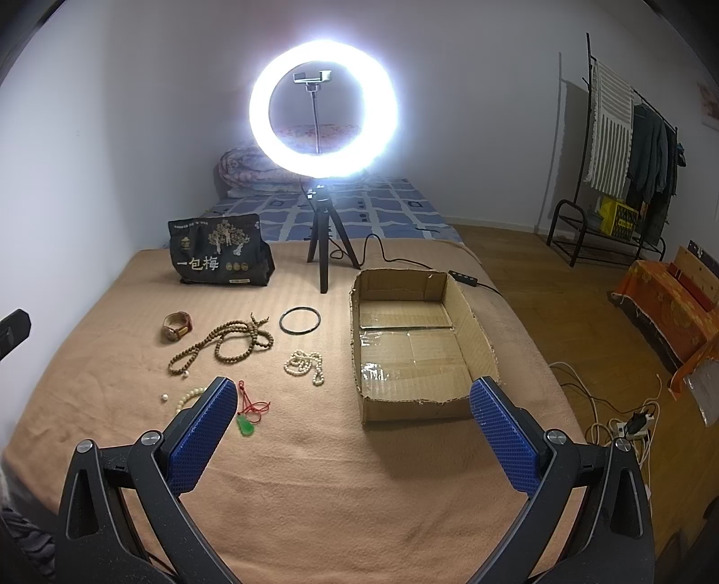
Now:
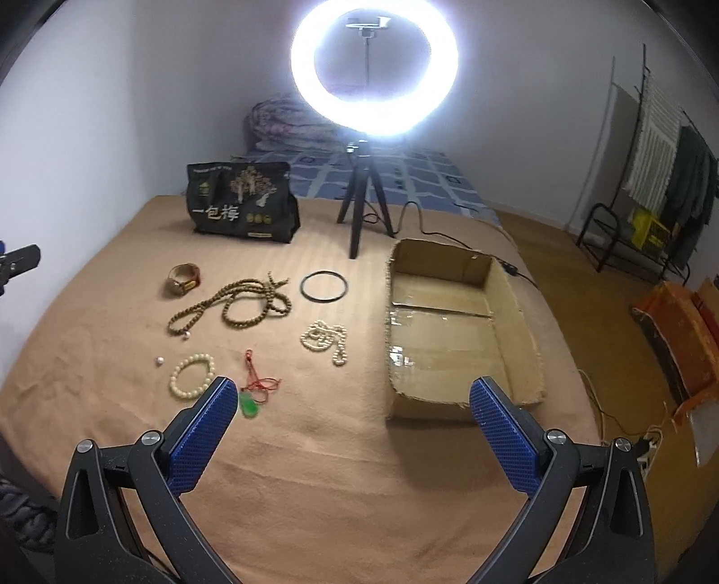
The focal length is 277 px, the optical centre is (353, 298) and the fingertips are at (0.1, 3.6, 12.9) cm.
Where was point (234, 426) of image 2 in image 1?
[235, 443]
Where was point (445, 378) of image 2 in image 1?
[412, 385]
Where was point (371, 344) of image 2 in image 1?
[345, 365]
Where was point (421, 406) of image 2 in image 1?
[387, 408]
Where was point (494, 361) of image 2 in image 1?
[457, 366]
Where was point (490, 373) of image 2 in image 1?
[457, 376]
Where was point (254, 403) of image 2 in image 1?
[250, 423]
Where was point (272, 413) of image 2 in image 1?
[266, 430]
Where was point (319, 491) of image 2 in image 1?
[314, 490]
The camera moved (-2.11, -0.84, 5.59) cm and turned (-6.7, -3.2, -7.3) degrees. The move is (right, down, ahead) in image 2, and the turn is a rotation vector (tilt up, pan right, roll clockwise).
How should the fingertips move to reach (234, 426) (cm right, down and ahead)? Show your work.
In image 1: (235, 443)
Lens distortion: too large to triangulate
Depth ≈ 24.0 cm
Right of the camera ≈ -12.1 cm
Down from the camera ≈ 13.1 cm
From the fingertips = (right, down, depth) − fingertips = (-12.1, 13.1, 24.0) − (0.1, 3.6, 12.9) = (-12.2, 9.5, 11.1) cm
If I closed now, would that point be between the fingertips? no
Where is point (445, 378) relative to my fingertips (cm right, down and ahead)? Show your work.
In image 1: (412, 385)
Lens distortion: too large to triangulate
Depth ≈ 29.7 cm
Right of the camera ≈ 10.5 cm
Down from the camera ≈ 9.3 cm
From the fingertips = (right, down, depth) − fingertips = (10.5, 9.3, 29.7) − (0.1, 3.6, 12.9) = (10.4, 5.7, 16.8) cm
If I closed now, would that point be between the fingertips? no
